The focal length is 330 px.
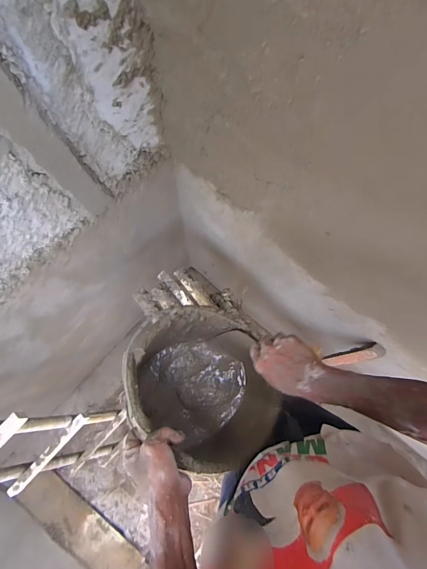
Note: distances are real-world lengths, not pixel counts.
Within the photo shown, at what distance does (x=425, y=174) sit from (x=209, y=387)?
22.43 inches

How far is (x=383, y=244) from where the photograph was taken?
0.79 metres

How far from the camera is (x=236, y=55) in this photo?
582 mm

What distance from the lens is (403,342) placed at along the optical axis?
1167mm

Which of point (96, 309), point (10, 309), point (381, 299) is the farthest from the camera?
point (96, 309)

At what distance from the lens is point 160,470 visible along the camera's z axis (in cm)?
45.2

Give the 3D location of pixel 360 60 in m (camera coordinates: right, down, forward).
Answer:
(0.196, -0.298, 0.445)

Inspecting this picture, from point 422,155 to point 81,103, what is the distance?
0.69m

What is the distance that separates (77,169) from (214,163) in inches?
15.62

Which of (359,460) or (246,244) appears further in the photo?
(246,244)

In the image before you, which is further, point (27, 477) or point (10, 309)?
point (27, 477)

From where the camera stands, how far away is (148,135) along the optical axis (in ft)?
3.42

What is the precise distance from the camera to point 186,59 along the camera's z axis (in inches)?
27.65

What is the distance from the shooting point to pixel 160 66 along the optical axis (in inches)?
31.62

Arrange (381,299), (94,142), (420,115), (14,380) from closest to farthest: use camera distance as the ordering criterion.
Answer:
1. (420,115)
2. (94,142)
3. (381,299)
4. (14,380)

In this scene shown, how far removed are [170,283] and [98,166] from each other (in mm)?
657

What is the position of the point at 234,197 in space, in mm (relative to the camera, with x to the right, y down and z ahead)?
(70, -295, 1135)

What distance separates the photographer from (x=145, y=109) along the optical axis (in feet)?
3.04

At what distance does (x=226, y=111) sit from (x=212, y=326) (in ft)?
1.59

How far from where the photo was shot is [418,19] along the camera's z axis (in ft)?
1.20

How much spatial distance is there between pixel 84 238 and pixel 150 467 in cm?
92.3

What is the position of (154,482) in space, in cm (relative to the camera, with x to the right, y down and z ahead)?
(-7.9, 26.5, 44.8)

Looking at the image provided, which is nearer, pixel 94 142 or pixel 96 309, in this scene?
pixel 94 142
